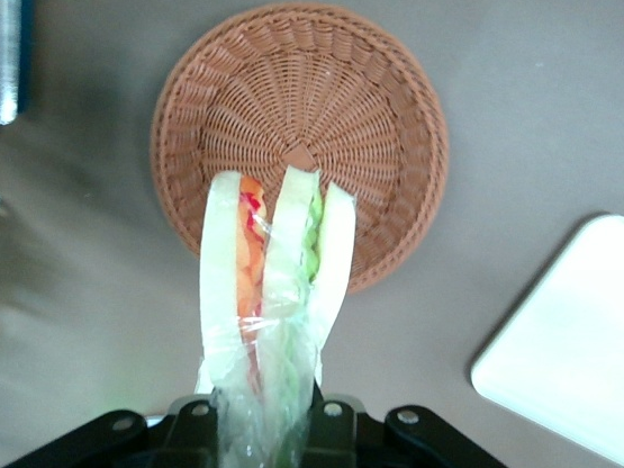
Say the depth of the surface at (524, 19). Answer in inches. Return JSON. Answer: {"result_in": 16.6}
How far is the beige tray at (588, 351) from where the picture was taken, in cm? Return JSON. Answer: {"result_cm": 52.9}
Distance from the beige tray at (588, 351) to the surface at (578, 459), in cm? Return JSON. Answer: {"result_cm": 16.8}
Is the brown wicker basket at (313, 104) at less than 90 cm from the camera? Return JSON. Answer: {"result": true}
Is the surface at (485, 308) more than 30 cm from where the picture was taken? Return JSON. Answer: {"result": true}
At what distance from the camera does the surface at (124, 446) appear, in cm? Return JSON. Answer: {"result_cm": 10.7}
